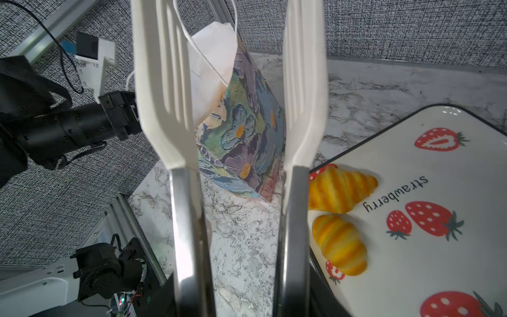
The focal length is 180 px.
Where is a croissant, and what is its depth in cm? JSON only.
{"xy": [338, 188], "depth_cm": 31.0}
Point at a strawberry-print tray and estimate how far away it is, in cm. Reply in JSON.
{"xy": [430, 220], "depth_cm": 27.7}
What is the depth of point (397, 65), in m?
0.43
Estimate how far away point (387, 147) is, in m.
0.35
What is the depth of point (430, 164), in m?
0.31
